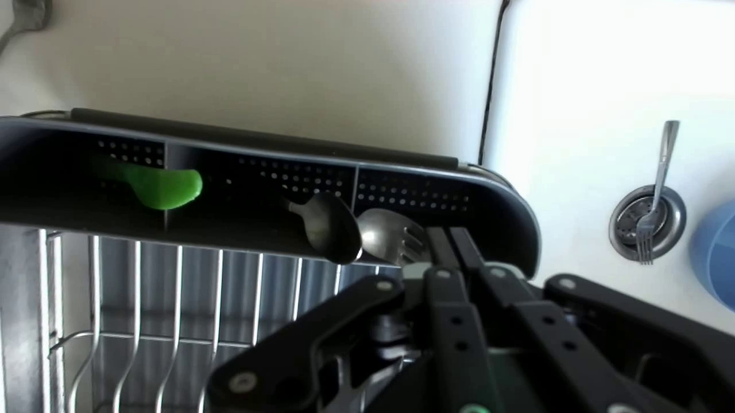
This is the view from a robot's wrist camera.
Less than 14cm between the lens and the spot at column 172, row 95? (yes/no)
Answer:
No
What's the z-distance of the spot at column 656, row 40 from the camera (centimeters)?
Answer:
53.5cm
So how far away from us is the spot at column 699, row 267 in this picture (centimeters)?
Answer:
57.5cm
